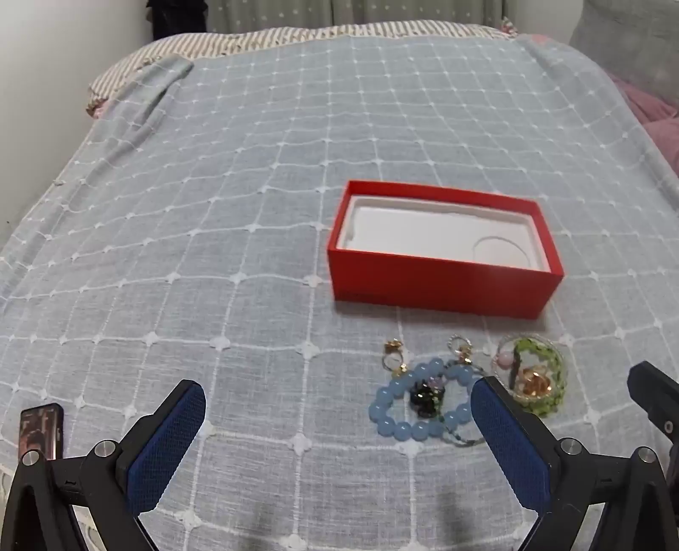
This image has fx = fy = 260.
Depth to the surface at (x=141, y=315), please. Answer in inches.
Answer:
10.1 in
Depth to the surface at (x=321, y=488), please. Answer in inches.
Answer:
6.3 in
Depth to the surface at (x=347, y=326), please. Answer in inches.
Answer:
9.4 in
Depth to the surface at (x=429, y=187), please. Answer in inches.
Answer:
10.1 in
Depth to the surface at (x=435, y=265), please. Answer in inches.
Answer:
8.0 in
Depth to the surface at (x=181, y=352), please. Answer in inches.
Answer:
9.0 in
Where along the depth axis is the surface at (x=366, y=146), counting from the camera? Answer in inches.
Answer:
16.8 in
